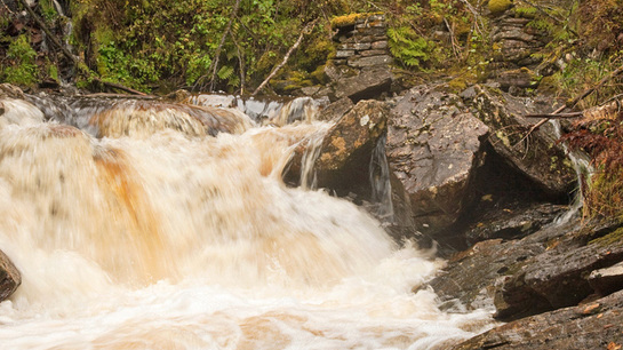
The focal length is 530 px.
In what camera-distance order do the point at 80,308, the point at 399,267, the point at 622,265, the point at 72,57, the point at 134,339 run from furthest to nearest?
the point at 72,57 → the point at 399,267 → the point at 80,308 → the point at 134,339 → the point at 622,265

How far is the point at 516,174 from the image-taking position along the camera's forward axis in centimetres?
685

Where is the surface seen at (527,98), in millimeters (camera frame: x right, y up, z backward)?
(3300, 1161, -7948)

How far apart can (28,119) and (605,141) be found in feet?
25.9

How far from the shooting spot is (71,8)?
44.3ft

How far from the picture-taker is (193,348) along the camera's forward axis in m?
4.03

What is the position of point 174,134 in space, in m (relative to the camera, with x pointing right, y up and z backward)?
(-2.24, 0.66, -8.63)

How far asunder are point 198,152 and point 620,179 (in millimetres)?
5794

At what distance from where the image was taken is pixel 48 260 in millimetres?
5960

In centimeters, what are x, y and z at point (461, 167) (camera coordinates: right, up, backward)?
(186, 9, -647)

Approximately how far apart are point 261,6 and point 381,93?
15.3 feet

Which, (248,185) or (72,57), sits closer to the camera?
(248,185)

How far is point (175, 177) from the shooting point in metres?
7.57

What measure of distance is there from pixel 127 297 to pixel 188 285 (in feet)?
2.26

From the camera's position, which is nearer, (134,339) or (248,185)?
(134,339)

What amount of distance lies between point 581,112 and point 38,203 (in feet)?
22.1

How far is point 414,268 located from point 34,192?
4.84m

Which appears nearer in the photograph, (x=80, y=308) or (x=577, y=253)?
(x=577, y=253)

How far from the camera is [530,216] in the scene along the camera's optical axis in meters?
6.57

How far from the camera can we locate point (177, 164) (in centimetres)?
784

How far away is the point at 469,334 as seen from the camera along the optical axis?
154 inches

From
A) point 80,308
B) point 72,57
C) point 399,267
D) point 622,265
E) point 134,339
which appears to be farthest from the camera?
point 72,57

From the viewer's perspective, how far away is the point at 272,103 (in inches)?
408
